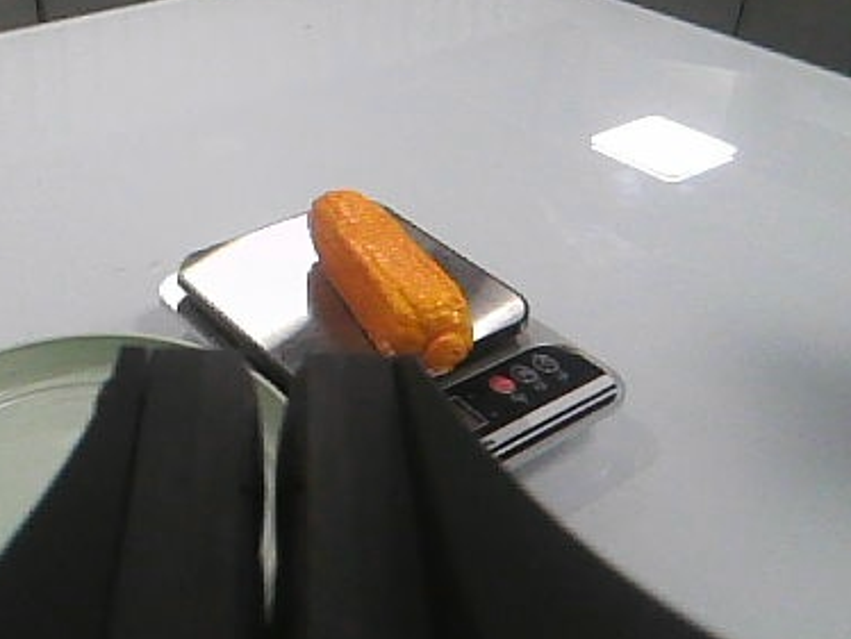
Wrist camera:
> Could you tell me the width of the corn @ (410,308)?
4.3 cm.
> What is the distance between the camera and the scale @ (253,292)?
55.4 cm.
